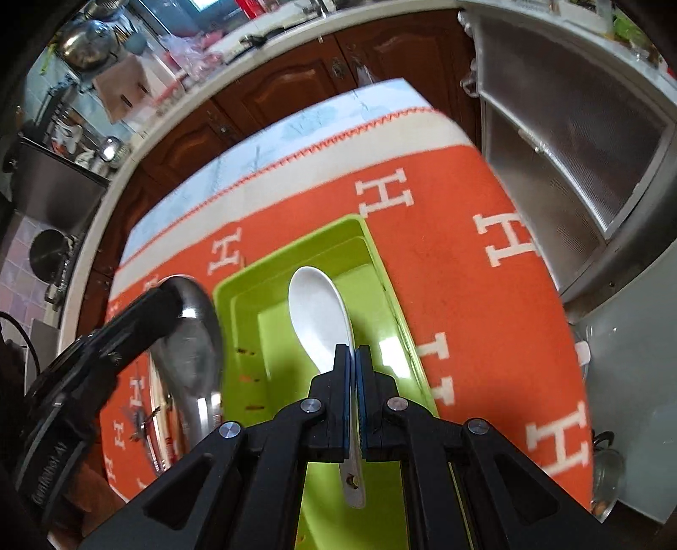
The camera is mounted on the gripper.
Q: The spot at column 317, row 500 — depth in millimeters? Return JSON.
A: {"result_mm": 135}
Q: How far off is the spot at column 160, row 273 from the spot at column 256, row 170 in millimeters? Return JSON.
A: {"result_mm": 198}
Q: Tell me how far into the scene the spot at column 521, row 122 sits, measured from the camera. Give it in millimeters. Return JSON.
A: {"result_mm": 429}
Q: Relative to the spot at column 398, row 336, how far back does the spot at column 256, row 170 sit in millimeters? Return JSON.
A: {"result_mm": 143}
